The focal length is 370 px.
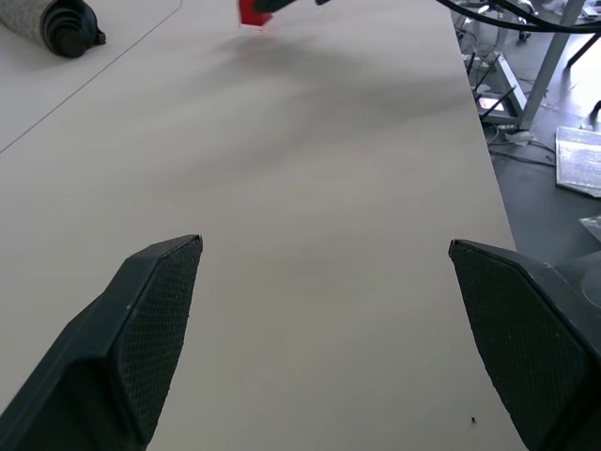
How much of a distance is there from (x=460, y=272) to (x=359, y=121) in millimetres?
246

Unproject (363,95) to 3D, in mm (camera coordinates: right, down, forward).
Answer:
(61, -126, 353)

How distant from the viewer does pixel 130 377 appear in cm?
6.1

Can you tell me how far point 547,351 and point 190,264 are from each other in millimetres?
77

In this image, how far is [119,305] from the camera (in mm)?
63

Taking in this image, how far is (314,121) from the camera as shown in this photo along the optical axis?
32.6 centimetres

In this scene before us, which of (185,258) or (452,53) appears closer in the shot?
(185,258)

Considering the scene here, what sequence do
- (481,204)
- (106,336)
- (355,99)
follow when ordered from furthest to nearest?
1. (355,99)
2. (481,204)
3. (106,336)

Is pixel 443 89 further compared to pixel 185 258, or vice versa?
pixel 443 89

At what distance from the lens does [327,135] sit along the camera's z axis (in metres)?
0.309

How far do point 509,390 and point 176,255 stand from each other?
0.244 feet

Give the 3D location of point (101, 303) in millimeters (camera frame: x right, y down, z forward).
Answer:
(-35, 13, 64)

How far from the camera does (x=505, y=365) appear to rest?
74mm

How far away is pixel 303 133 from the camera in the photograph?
0.314 m

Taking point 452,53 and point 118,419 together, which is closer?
point 118,419

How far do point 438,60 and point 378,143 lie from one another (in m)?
0.171

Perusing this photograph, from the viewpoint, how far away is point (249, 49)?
0.445 metres

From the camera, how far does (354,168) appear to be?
0.276 m

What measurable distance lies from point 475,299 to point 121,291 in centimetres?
7.8

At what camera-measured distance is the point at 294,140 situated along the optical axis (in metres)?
0.309

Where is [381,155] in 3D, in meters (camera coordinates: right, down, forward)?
(0.063, -0.055, 0.285)

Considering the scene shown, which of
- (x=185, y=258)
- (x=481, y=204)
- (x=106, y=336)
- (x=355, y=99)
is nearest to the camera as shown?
(x=106, y=336)

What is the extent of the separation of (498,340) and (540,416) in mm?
16
